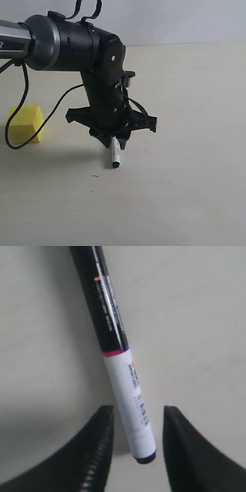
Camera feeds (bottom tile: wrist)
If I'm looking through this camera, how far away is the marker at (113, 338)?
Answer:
12.2 cm.
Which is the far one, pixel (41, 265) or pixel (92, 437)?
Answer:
Pixel (41, 265).
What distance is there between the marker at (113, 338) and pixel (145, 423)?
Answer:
4.9 cm.
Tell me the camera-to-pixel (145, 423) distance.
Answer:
13.6 cm.
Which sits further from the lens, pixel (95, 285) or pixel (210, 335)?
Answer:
Pixel (210, 335).
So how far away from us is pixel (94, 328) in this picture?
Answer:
12.4 cm.
